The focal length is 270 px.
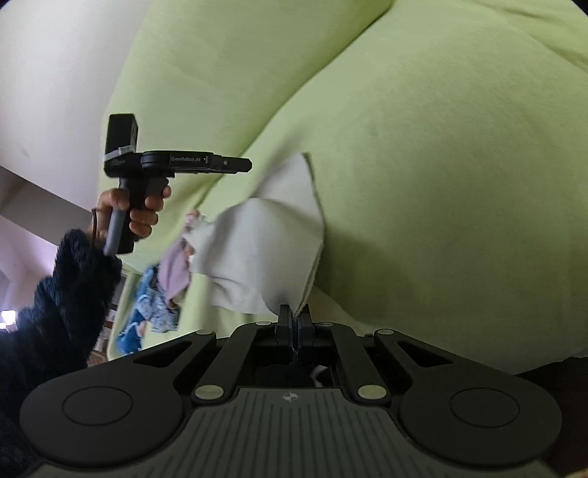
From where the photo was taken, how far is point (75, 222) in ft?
6.408

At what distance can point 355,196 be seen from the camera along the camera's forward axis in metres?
0.227

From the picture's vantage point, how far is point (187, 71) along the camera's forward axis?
1.509 ft

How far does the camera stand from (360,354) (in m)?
0.076

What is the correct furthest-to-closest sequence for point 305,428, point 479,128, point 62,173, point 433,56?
point 62,173
point 433,56
point 479,128
point 305,428

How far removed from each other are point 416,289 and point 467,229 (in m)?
0.047

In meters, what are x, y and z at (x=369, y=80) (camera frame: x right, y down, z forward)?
(0.097, -0.206, 0.282)

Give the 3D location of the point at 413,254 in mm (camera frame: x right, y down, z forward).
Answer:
(77, 4, 161)

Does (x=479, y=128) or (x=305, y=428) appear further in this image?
(x=479, y=128)

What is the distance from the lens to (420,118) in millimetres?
193

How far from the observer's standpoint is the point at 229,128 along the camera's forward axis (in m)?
0.602

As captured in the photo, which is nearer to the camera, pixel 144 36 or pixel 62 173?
pixel 144 36

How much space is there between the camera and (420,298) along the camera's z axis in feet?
0.478

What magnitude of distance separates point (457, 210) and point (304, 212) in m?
0.151

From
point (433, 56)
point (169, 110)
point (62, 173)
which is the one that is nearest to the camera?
point (433, 56)

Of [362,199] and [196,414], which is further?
[362,199]

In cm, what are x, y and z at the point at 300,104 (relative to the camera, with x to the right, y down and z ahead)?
(1.8, -25.4, 43.7)

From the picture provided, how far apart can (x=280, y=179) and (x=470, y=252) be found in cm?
25.5

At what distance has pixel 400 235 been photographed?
0.175m

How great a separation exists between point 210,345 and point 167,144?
709 millimetres

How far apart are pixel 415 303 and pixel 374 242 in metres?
0.059

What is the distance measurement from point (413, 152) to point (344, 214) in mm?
78

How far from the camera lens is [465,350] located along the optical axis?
0.112 metres
